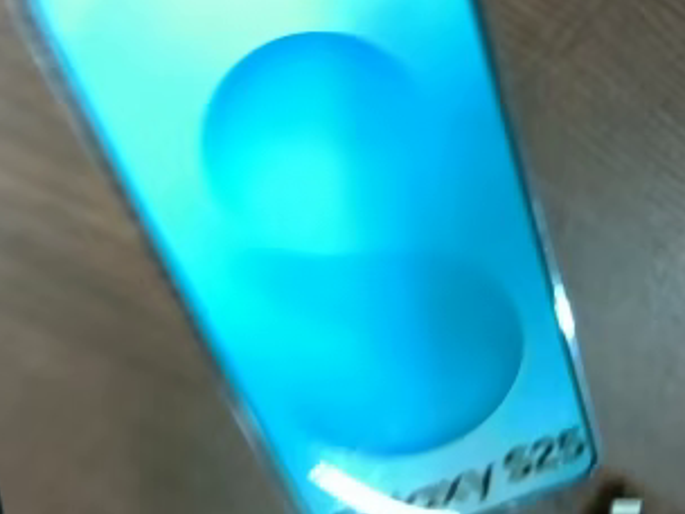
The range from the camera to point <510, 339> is 150 millimetres.
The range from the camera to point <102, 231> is 138 millimetres.
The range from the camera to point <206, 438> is 161 millimetres.
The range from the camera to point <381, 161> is 129 millimetres.
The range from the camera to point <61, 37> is 115 millimetres.
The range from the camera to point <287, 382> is 149 millimetres.
